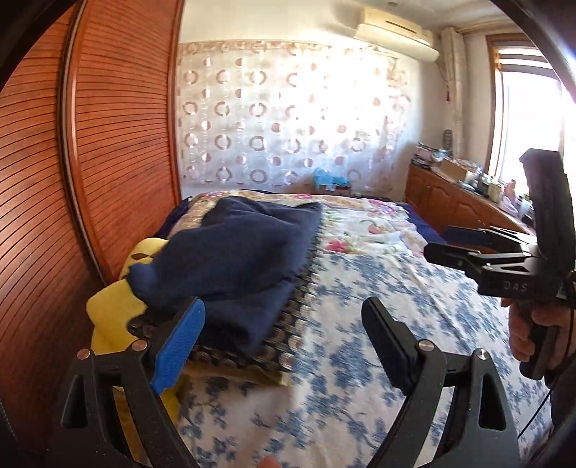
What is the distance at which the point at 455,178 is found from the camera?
1.424 m

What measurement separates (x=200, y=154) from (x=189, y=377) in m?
2.049

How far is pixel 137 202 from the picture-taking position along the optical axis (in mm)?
734

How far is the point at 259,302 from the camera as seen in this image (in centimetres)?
16.9

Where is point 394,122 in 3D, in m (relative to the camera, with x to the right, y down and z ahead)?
(1.099, -1.181, 1.758)

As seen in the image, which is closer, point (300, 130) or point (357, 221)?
point (357, 221)

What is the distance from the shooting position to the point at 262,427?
5.65 inches

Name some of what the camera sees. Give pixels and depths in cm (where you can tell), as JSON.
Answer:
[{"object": "white wall air conditioner", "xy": [396, 32]}, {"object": "blue-and-white floral sheet", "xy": [344, 336], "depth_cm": 23.6}, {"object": "sheer circle-patterned curtain", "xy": [288, 115], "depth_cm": 173.8}, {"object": "slatted reddish wooden wardrobe", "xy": [119, 126], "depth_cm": 53.7}]

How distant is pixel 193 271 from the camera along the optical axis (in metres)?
0.188

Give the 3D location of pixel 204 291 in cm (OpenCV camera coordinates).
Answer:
(-6.6, 4.1, 17.6)

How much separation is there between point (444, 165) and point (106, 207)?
7.616 ft

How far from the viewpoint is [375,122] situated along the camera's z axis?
5.796ft

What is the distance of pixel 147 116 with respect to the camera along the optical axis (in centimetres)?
69.9

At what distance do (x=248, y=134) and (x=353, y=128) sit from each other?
96.3 centimetres

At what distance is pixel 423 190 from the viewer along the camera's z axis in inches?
71.60

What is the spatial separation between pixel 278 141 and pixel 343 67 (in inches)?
38.15

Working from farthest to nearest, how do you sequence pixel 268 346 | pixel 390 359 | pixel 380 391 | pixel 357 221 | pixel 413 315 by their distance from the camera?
pixel 357 221 → pixel 413 315 → pixel 380 391 → pixel 268 346 → pixel 390 359

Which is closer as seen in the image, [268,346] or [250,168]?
[268,346]
